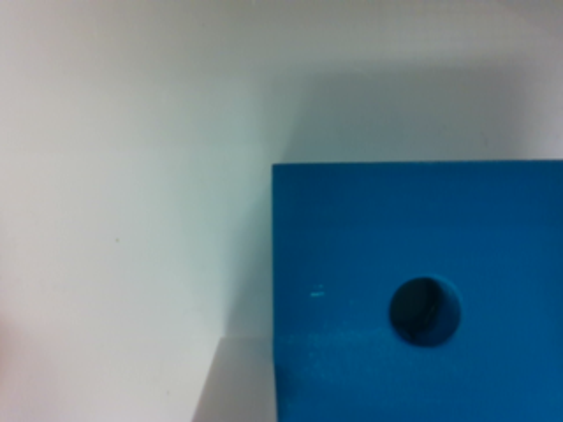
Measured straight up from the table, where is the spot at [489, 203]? Approx. 3.0 centimeters
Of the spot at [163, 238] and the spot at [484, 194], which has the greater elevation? The spot at [484, 194]
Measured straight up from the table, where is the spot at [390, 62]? Approx. 0.0 centimeters
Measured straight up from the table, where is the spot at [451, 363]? Approx. 3.1 centimeters
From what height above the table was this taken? Approx. 15.3 centimeters
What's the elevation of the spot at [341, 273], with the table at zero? Approx. 3.1 centimeters
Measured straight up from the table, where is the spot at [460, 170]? Approx. 3.0 centimeters
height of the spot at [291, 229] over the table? Approx. 3.1 centimeters
